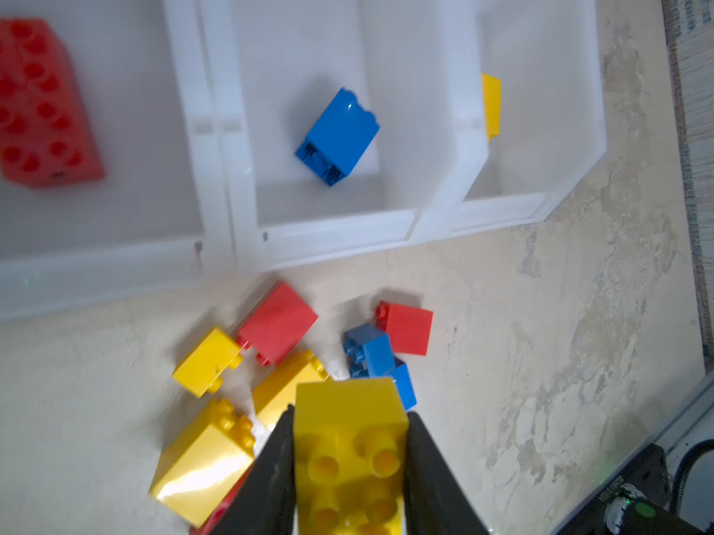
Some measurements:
Weighing pixel (454, 418) against pixel (335, 336) for camera distance, the nearer is pixel (335, 336).
Looking through the camera, pixel (43, 180) is about 0.136 m away.
Between pixel (361, 387) and pixel (126, 45), the more distant from the lens is pixel (126, 45).
Measured from the camera, the farther of pixel (421, 432) and pixel (518, 450) is pixel (518, 450).
